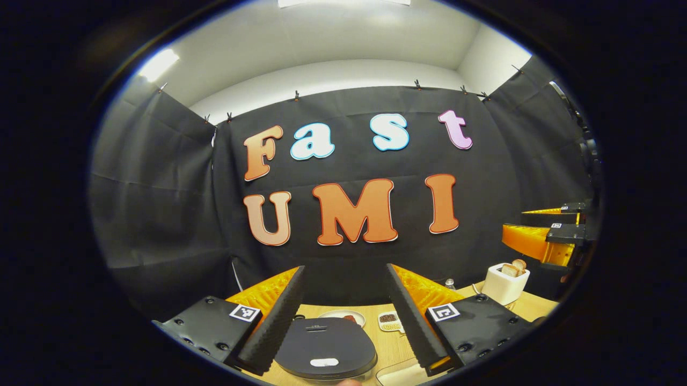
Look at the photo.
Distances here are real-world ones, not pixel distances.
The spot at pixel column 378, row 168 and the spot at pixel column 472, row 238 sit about 57.4 cm from each other.
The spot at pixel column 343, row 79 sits 113.4 cm from the camera.
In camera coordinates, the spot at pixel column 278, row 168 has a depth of 88.0 cm.
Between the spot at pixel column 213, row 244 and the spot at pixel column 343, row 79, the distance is 168.7 cm.
